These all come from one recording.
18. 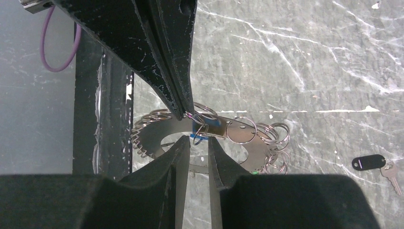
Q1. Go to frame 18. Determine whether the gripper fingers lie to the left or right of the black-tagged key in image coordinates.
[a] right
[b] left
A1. b

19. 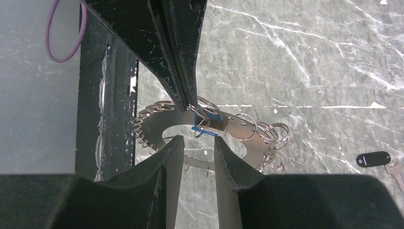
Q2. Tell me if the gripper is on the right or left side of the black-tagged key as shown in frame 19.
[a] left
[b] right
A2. a

